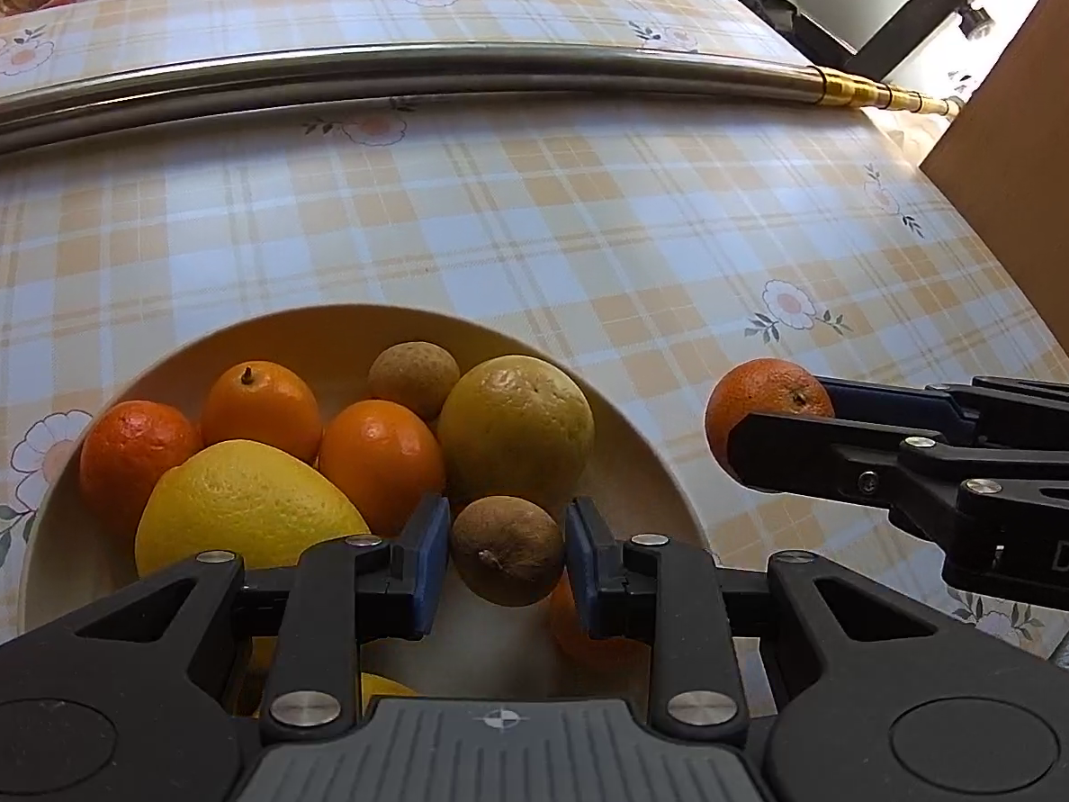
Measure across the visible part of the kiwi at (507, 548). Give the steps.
True size ≈ 2.3 cm
Endpoints: (507, 496), (507, 606)
Size in the image = 606 − 496 = 110 px
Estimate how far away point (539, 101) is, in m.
0.357
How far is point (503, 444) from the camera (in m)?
0.183
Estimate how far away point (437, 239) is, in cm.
27.9
